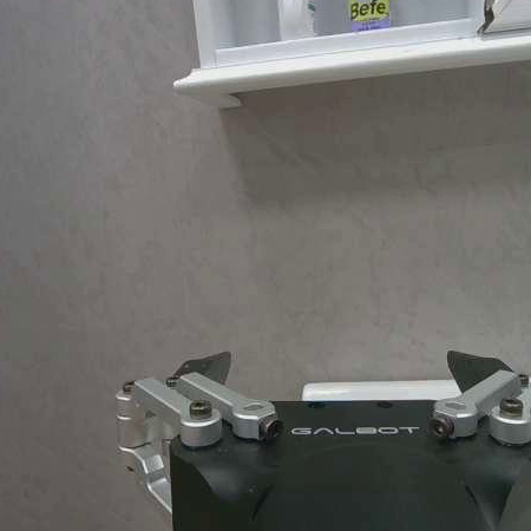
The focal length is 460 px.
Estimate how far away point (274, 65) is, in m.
0.452
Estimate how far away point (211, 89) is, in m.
0.459
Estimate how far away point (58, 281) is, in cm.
64.6
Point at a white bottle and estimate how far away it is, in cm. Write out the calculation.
Location: (296, 6)
Edge pixels: (279, 2), (313, 0)
Size in pixels = √((313 − 279)² + (2 − 0)²) = 34 px
Physical size ≈ 3.5 cm
Depth = focal length × physical size ÷ size in pixels = 460 × 3.5 ÷ 34 = 47.4 cm
